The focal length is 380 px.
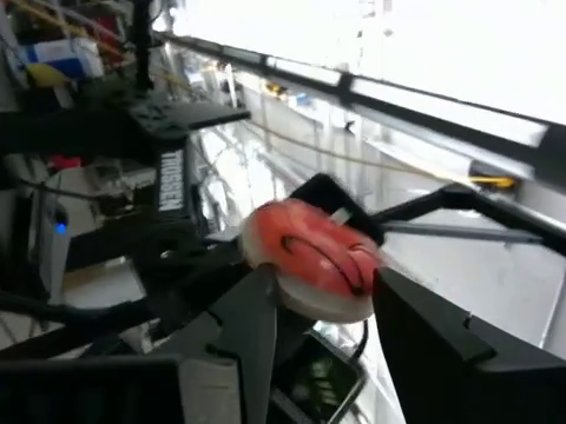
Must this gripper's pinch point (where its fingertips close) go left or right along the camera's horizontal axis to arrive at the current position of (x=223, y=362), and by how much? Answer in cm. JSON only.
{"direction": "left", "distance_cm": 2.2}

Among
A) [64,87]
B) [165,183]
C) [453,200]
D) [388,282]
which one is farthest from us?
[64,87]

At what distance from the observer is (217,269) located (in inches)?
6.37

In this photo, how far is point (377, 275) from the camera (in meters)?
0.101

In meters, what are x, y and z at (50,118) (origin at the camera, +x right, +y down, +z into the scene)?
(-0.309, -0.124, 0.515)

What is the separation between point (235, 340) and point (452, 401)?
39 mm

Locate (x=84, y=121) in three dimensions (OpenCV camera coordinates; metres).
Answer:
(-0.269, -0.122, 0.525)

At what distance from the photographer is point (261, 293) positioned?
0.279 ft

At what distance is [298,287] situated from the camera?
10.8 centimetres

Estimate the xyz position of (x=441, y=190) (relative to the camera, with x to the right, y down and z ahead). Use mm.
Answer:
(322, -44, 764)

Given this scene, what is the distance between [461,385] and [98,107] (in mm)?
582

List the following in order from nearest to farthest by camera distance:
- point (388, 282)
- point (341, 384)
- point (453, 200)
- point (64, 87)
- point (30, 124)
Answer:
point (388, 282)
point (341, 384)
point (30, 124)
point (453, 200)
point (64, 87)

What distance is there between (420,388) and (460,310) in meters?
0.018

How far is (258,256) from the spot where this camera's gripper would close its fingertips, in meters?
0.025

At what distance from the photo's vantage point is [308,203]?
0.234 m

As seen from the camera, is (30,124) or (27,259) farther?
(27,259)

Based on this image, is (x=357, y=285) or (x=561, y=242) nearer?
(x=357, y=285)

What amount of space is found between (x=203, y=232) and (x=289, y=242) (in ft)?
0.691

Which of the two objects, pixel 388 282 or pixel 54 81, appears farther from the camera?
pixel 54 81

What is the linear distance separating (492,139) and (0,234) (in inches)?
50.22

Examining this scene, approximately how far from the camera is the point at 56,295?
832 mm

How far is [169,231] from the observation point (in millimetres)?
296

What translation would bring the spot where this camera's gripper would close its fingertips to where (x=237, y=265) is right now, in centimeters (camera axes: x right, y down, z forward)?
(-3.1, 0.0, 3.6)

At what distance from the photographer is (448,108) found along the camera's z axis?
1324 millimetres

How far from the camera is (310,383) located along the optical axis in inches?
7.86

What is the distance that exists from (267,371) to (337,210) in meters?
0.157

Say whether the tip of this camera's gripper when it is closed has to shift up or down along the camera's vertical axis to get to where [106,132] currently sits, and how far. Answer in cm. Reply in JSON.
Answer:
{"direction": "up", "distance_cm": 13.0}
